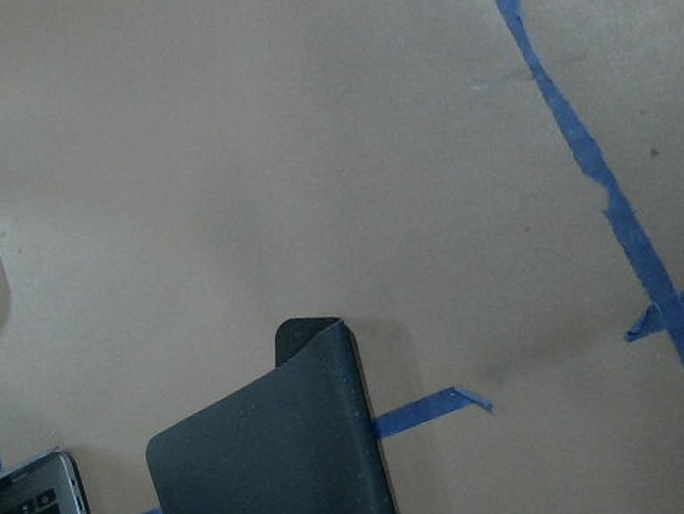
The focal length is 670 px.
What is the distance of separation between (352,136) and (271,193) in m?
0.05

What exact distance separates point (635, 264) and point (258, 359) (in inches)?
7.09

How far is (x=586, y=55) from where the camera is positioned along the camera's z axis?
0.28 m

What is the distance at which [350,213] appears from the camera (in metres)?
0.32

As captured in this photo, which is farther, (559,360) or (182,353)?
(182,353)

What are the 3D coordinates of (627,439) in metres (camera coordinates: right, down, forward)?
(0.110, 0.071, 0.259)

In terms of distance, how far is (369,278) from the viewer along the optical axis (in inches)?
12.29

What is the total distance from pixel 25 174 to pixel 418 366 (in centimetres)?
29.0

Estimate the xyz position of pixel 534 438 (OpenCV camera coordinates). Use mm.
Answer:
(79, 74, 274)

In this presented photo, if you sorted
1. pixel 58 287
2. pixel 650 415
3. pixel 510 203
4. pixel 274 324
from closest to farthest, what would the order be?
pixel 650 415
pixel 510 203
pixel 274 324
pixel 58 287

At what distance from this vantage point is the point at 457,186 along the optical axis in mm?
296

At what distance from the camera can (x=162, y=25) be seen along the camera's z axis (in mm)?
381

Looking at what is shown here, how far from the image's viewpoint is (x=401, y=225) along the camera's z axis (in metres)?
0.31

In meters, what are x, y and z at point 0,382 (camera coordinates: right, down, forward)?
(-0.222, 0.081, 0.425)

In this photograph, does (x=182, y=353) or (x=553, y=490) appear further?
(x=182, y=353)

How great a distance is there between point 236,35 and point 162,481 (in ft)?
0.80

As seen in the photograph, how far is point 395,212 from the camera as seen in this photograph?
0.31 m

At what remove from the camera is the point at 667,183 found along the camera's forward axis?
0.26m

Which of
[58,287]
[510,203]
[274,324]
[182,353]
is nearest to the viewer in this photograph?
[510,203]

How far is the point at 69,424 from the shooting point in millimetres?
395

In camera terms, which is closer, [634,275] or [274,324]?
[634,275]

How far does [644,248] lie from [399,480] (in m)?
0.14

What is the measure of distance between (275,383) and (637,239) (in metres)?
0.17
